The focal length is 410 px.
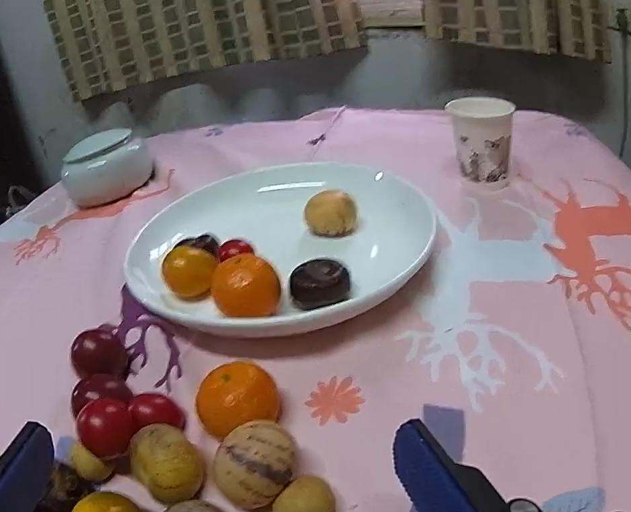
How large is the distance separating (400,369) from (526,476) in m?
0.097

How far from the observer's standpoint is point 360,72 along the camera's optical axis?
1009 mm

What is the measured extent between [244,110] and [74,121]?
25.82 inches

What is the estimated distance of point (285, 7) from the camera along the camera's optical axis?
870mm

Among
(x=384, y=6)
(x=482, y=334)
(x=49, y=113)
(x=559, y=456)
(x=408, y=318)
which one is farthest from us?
(x=49, y=113)

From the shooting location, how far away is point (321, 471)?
18.0 centimetres

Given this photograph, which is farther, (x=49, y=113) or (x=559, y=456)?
(x=49, y=113)

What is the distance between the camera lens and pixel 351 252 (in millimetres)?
329

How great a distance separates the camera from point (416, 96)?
101.0cm

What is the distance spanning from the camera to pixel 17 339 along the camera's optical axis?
287mm

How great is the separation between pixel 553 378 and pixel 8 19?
5.715ft

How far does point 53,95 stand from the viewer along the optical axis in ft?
3.907

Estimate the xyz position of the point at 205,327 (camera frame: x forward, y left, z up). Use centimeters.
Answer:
(23.5, 6.5, -4.2)

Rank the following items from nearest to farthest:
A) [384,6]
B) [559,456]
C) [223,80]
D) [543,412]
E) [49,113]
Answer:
[559,456]
[543,412]
[384,6]
[223,80]
[49,113]

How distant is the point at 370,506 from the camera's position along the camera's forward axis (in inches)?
6.39

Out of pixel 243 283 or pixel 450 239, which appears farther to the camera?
pixel 450 239

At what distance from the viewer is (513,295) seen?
0.265 metres

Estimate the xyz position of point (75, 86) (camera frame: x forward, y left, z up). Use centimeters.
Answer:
(107.9, 72.5, 57.3)

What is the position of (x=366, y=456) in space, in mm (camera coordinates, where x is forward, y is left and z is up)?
(185, -29, -96)

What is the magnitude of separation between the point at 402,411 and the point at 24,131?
1.661 meters

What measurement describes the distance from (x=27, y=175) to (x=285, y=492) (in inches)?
64.80

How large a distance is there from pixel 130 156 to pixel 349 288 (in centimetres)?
39.9

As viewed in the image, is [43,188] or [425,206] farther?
[43,188]
